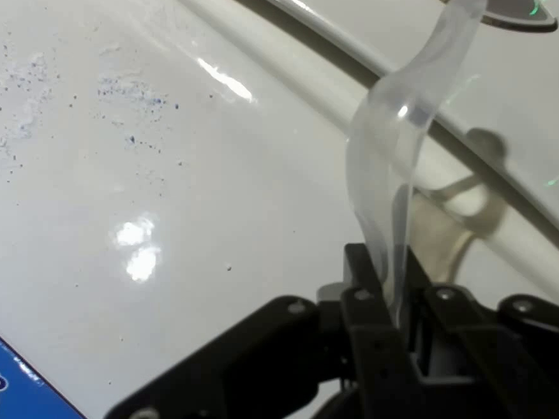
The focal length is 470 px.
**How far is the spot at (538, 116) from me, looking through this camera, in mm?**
208 mm

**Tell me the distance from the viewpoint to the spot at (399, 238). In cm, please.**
15.5 cm

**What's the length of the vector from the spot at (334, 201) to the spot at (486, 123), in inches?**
3.0 in

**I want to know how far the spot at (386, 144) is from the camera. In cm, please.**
15.7 cm

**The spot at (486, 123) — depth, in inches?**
8.1 in

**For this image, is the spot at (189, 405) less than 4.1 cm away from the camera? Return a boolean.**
false

